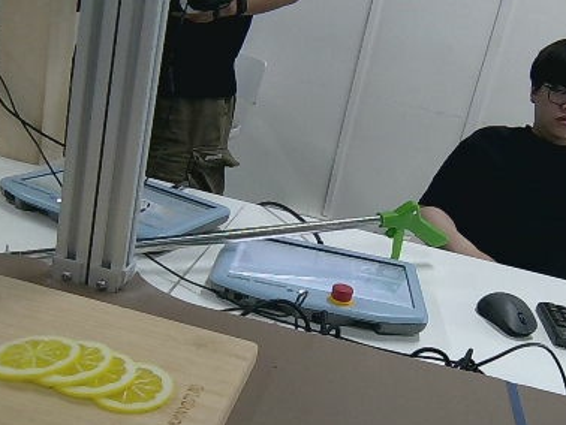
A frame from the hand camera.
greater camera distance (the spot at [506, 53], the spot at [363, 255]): the spot at [506, 53]
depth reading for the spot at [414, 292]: 99.0cm
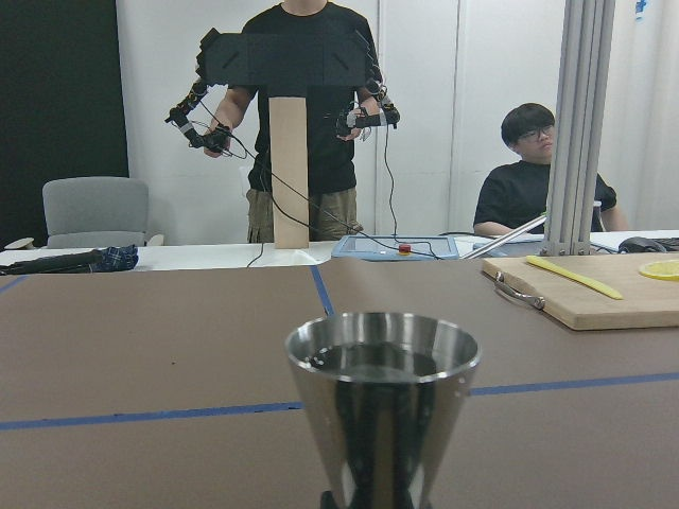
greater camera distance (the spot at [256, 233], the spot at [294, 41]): the spot at [256, 233]
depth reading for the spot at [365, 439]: 16.0cm
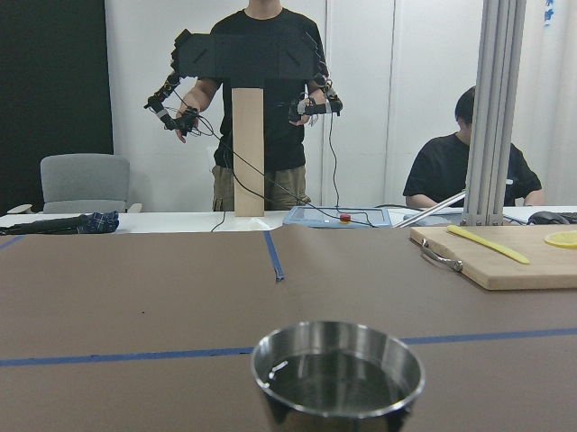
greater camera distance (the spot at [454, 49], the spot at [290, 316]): the spot at [454, 49]
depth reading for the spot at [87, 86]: 230.6cm
